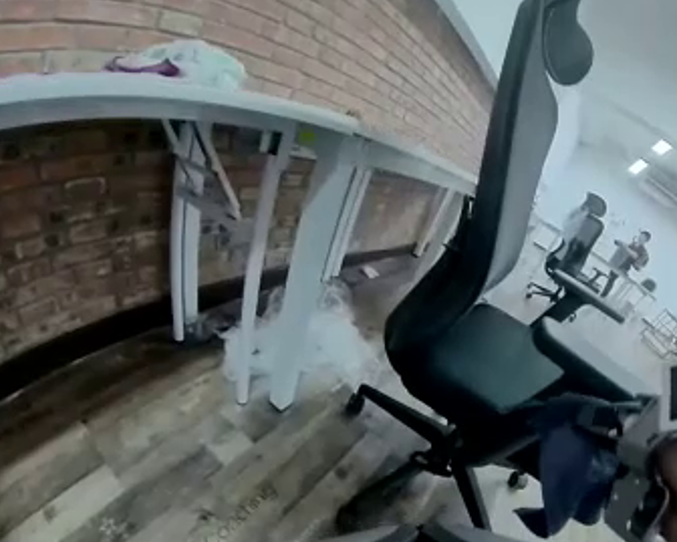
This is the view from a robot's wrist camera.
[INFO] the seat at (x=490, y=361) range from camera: 51.2cm.
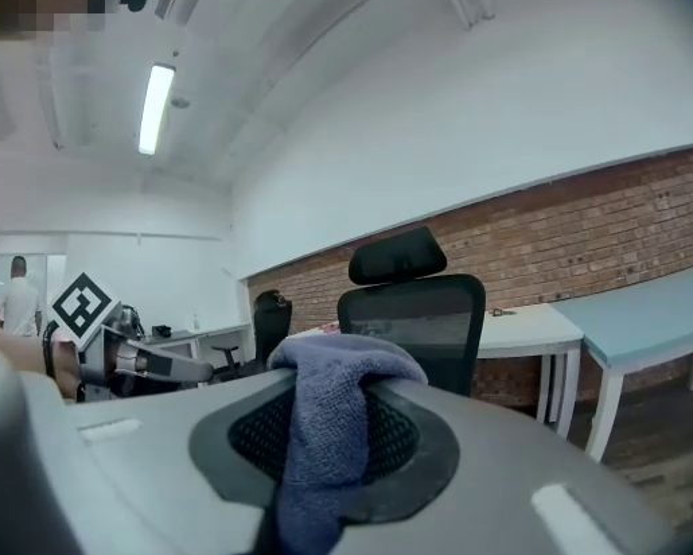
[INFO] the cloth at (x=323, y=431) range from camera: 8.4cm.
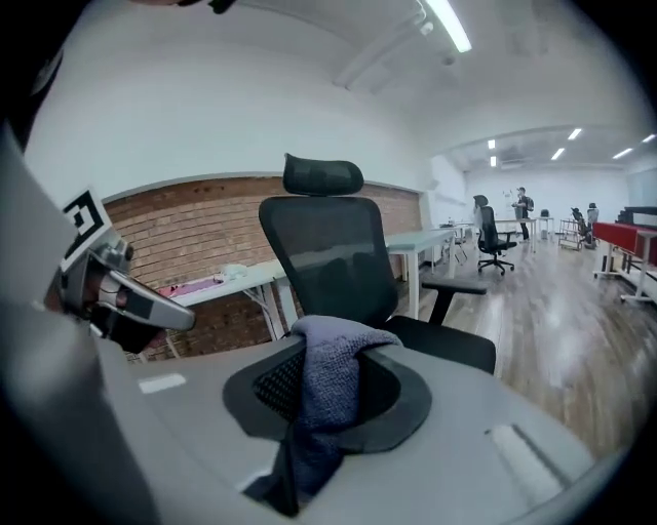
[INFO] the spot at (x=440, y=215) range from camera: 268.1cm.
